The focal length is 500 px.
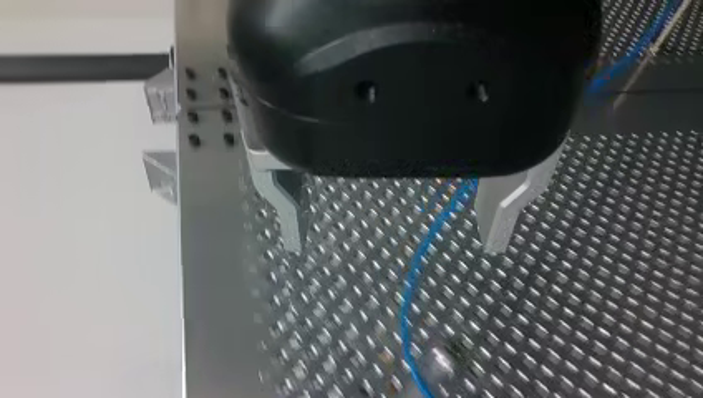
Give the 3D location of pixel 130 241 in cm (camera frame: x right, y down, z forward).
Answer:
(-17.3, 2.0, 38.5)

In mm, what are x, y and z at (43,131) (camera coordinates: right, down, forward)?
(-285, -76, 460)

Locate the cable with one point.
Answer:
(415, 266)

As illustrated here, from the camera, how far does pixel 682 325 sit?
1.310 feet

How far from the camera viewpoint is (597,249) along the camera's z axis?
0.43 metres

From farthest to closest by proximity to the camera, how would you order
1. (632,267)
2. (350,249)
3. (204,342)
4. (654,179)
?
(654,179), (632,267), (350,249), (204,342)

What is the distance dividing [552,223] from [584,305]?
0.267ft

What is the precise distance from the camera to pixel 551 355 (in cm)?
36.7

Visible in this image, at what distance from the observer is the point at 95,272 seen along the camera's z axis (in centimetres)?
36.2

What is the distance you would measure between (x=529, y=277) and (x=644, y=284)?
10.0cm

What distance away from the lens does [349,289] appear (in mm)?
378

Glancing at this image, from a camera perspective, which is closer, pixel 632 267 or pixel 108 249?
pixel 108 249

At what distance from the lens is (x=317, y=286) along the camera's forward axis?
377 millimetres

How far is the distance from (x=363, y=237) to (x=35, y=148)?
298mm

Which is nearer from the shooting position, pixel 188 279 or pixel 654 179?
pixel 188 279

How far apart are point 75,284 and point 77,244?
3.6 centimetres

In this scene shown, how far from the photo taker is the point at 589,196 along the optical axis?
47.4 cm

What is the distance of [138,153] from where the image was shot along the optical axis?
1.514 feet
